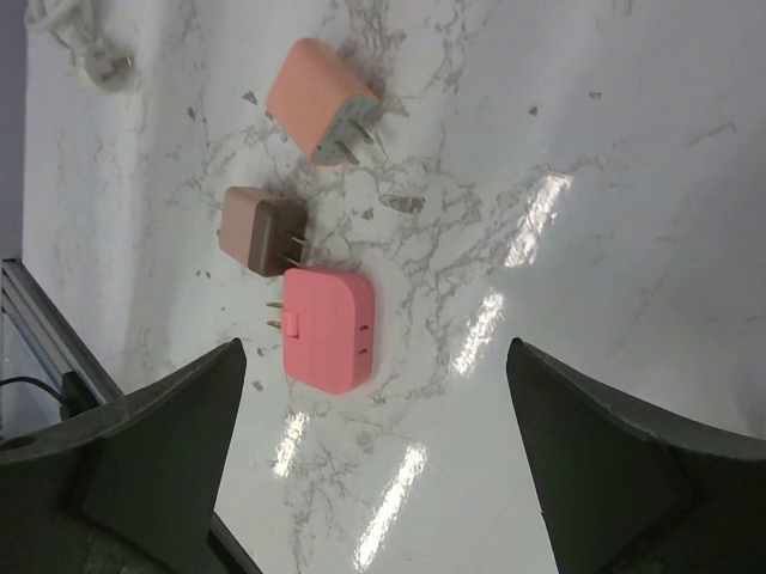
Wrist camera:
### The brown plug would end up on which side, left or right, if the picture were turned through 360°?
Left

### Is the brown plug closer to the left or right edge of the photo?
Left

